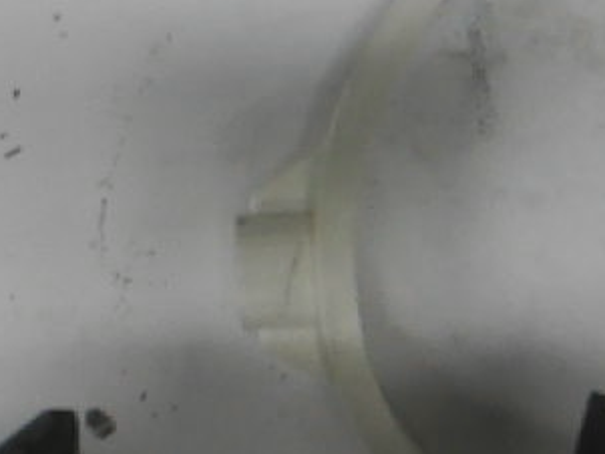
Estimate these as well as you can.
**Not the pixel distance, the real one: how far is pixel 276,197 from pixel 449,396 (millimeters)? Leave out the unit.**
44

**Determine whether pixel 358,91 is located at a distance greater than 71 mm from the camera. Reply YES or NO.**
YES

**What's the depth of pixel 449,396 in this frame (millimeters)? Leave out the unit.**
162

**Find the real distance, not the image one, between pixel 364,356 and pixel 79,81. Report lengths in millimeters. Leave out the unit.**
63

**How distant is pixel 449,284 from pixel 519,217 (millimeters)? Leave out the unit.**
16

